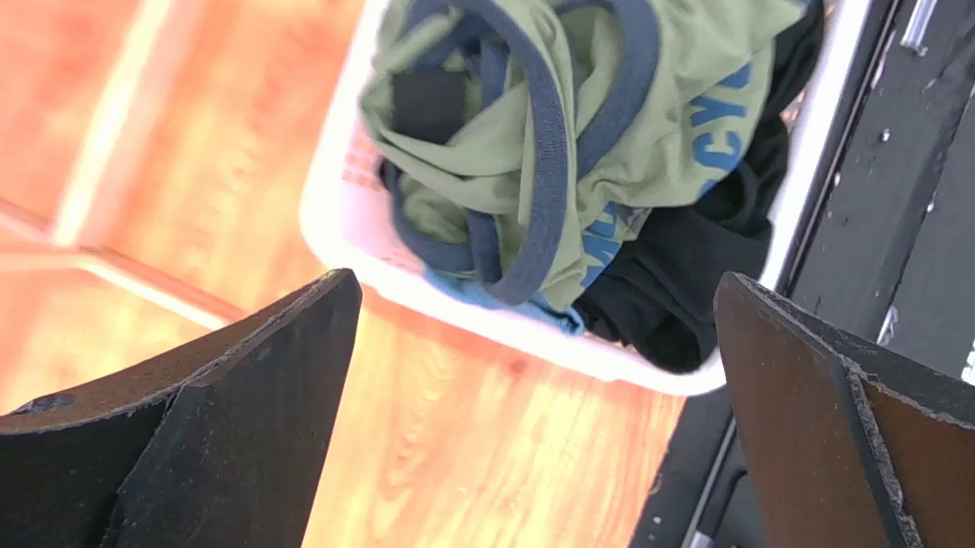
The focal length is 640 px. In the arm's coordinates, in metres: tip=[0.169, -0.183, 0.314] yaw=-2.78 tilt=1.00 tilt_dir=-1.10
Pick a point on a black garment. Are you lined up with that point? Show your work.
Black garment: at (668, 323)
Where the gripper would land, going straight down: (609, 283)
Error right in the picture: about 0.037 m
Error up in the picture: about -0.020 m
Picture right, in the arm's axes = (cos(yaw), sin(yaw)) = (cos(-2.78), sin(-2.78)) = (-0.935, -0.354)
Picture up, in the arm's axes = (-sin(yaw), cos(yaw)) = (0.354, -0.935)
Move = error right * picture right + error up * picture up = 0.037 * (-0.935, -0.354) + (-0.020) * (0.354, -0.935) = (-0.042, 0.006) m
Goal = tip + move = (0.169, -0.183) + (-0.042, 0.006) = (0.127, -0.177) m
Length of the move = sqrt((-0.042)^2 + 0.006^2) = 0.042 m
Lined up (within 0.02 m)? 0.042 >= 0.02, so no
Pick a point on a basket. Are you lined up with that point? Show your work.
Basket: at (345, 218)
Where the gripper would land, going straight down: (609, 283)
Error right in the picture: about -0.147 m
Error up in the picture: about 0.036 m
Picture right, in the arm's axes = (cos(yaw), sin(yaw)) = (cos(-2.78), sin(-2.78)) = (-0.935, -0.354)
Picture up, in the arm's axes = (-sin(yaw), cos(yaw)) = (0.354, -0.935)
Move = error right * picture right + error up * picture up = -0.147 * (-0.935, -0.354) + 0.036 * (0.354, -0.935) = (0.150, 0.018) m
Goal = tip + move = (0.169, -0.183) + (0.150, 0.018) = (0.319, -0.165) m
Length of the move = sqrt(0.150^2 + 0.018^2) = 0.151 m
Lined up (within 0.02 m)? 0.151 >= 0.02, so no
